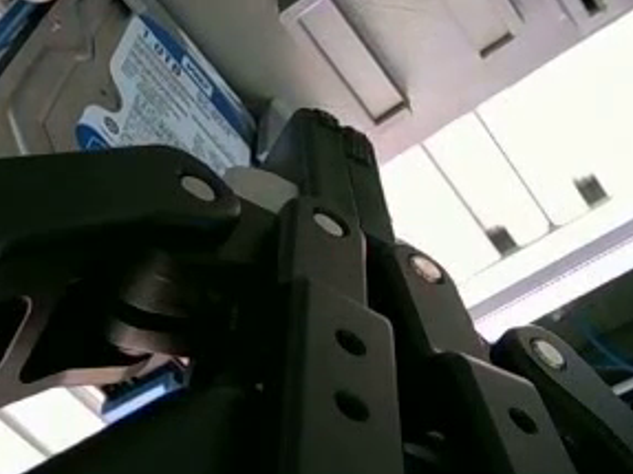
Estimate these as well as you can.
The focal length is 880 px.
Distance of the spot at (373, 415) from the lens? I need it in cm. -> roughly 8.5 cm
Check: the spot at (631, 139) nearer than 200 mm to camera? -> no
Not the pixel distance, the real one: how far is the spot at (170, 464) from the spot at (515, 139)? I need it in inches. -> roughly 11.0 in
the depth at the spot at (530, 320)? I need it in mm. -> roughly 382 mm
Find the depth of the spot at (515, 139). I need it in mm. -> roughly 337 mm
